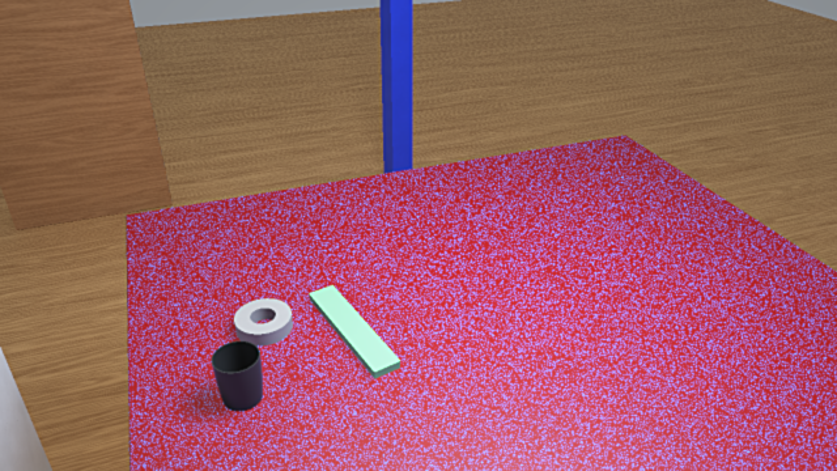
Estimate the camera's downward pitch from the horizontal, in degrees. 32 degrees
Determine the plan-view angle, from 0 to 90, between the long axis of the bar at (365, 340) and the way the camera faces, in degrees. 33 degrees
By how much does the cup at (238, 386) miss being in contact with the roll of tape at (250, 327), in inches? 2.4 in
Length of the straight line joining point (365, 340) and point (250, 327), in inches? 5.6 in
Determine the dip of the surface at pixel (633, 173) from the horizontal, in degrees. 0 degrees
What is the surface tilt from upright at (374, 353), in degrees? 90 degrees
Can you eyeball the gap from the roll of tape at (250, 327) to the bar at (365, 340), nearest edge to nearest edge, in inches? 1.5 in
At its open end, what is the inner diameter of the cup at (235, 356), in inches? 1.9 in
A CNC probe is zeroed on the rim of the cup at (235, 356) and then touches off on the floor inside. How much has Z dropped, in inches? 2.3 in
